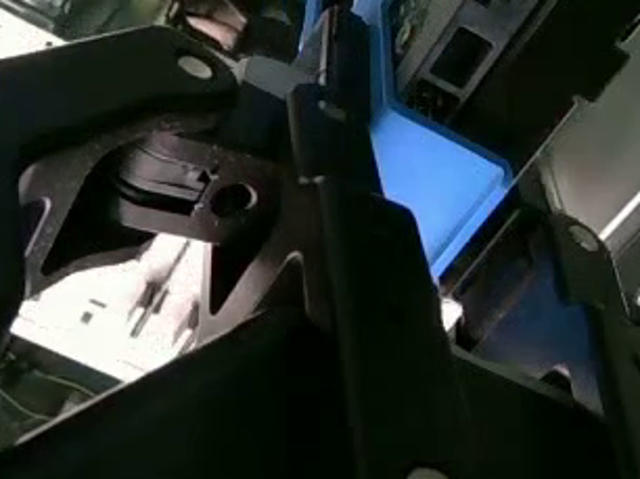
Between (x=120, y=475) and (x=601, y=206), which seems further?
(x=601, y=206)

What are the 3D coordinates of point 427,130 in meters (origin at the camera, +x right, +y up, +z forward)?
(0.017, 0.017, 0.129)

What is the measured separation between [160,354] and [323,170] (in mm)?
562

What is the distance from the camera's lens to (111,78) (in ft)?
0.32

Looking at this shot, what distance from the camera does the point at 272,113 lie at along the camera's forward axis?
4.65 inches

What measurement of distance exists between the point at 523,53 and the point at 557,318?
0.144 feet

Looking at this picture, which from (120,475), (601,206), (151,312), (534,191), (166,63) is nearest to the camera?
(120,475)

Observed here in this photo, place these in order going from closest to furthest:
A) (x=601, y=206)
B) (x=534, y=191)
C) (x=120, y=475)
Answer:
(x=120, y=475), (x=534, y=191), (x=601, y=206)

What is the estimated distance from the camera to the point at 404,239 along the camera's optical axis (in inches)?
3.75

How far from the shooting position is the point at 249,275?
0.11 m

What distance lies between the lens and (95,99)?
93mm

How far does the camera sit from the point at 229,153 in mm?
107

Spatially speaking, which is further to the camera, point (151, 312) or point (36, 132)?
point (151, 312)

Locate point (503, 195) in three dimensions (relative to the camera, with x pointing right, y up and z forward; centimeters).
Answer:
(3.0, 0.7, 13.6)

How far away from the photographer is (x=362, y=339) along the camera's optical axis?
7.9cm

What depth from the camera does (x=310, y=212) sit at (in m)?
0.10

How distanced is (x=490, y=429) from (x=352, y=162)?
0.04 metres

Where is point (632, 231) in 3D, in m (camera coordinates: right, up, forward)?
(0.127, 0.004, 0.331)

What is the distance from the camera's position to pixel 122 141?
9.6 centimetres

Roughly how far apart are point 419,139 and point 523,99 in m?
0.02

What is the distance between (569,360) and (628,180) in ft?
0.89

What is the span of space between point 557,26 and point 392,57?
32 mm

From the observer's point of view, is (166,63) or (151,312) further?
(151,312)
